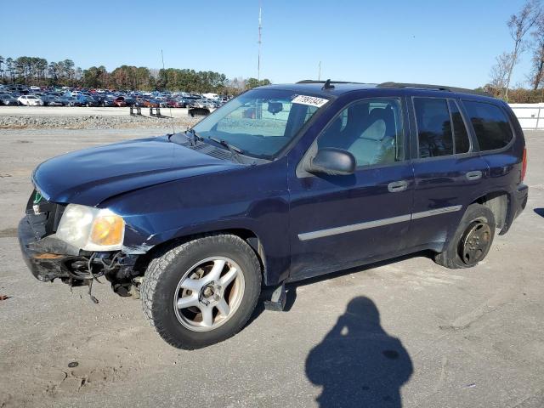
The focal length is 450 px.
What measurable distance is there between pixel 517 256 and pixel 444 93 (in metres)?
2.32

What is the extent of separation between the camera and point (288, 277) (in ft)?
11.3

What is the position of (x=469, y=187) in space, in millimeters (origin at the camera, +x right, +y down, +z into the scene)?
(1903, -160, 4340)

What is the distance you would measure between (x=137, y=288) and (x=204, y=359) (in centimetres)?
69

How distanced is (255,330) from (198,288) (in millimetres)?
674

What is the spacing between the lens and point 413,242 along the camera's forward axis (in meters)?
4.16

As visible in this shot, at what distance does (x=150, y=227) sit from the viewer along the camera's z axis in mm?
2740

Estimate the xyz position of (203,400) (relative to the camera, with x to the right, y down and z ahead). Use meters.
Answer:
(-0.40, 1.16, 2.65)

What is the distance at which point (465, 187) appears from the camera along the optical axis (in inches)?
169

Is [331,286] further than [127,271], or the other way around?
[331,286]

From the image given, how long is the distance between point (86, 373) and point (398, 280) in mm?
2944

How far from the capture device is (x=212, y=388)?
9.06ft

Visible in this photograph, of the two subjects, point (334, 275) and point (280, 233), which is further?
point (334, 275)

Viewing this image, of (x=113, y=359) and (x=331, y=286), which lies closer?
(x=113, y=359)

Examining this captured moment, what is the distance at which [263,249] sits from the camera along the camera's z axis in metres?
3.22

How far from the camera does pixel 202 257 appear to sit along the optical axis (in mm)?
2984

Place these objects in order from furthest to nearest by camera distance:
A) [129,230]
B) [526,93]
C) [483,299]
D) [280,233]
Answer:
1. [526,93]
2. [483,299]
3. [280,233]
4. [129,230]

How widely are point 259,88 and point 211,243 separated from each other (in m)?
2.14

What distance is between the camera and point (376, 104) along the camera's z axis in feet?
12.6

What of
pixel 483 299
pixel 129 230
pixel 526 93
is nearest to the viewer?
pixel 129 230

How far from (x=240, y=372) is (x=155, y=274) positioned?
2.75ft

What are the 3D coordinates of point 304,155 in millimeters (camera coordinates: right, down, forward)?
(241, -359, 3312)

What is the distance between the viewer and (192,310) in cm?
320
